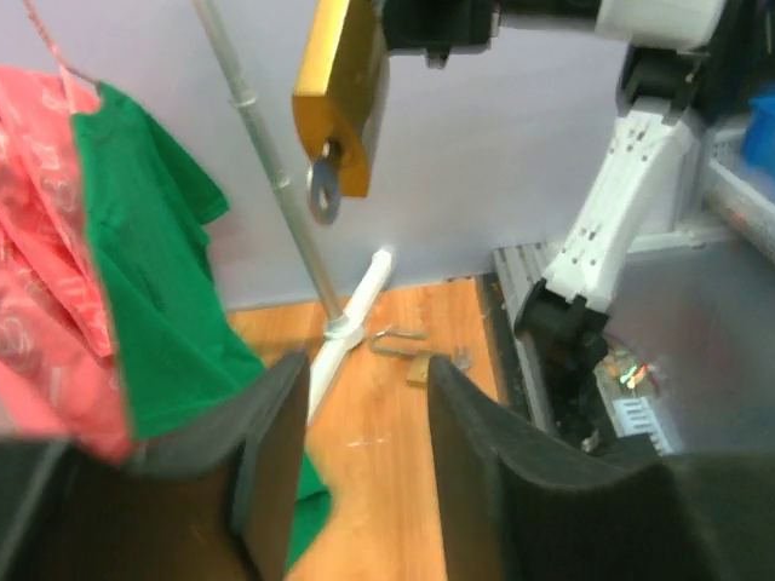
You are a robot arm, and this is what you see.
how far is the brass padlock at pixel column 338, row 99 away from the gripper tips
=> about 70 mm
